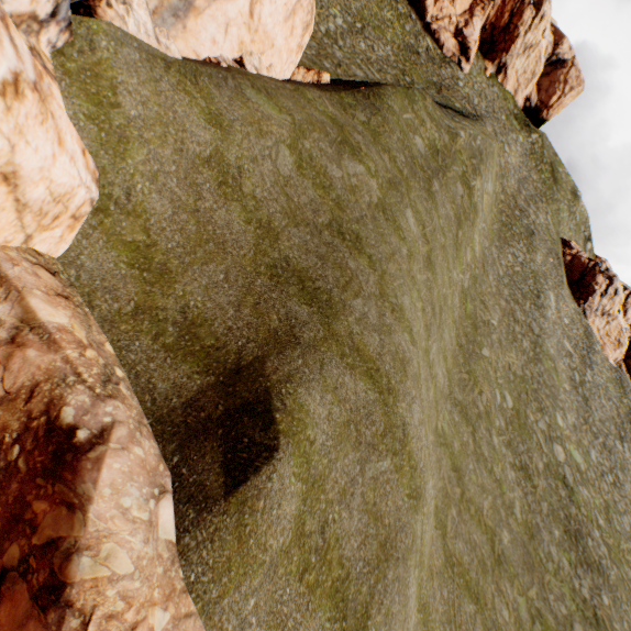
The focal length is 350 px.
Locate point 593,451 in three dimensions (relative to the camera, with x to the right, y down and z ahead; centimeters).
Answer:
(2210, 1084, 2848)

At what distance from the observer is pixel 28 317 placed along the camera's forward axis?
5.52 m

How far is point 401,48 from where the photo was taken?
3984 cm

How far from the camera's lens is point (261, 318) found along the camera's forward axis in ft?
30.0

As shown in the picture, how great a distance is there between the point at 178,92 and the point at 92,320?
6.97 metres

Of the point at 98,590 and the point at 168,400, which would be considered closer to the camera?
the point at 98,590

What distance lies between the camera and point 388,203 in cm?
1535

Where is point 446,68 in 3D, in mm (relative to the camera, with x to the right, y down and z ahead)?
(16772, -31571, 45385)

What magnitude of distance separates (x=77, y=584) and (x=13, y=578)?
0.92 m

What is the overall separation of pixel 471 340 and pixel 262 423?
18562 millimetres

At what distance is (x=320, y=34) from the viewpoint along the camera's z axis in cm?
3043

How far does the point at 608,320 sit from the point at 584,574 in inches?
1547

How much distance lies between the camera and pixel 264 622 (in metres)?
6.73

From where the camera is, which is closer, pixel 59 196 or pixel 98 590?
pixel 98 590

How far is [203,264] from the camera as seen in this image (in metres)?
9.02

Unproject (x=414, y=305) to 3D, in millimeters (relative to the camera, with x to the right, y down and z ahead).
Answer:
(3935, -408, 14041)

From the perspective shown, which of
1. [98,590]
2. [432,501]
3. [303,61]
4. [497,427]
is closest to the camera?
[98,590]

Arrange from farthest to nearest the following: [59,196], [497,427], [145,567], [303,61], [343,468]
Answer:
[303,61] → [497,427] → [343,468] → [59,196] → [145,567]

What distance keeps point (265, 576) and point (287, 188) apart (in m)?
10.6

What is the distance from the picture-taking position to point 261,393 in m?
7.89

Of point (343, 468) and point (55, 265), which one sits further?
point (343, 468)

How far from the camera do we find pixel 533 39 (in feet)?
173

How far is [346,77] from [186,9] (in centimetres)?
2059
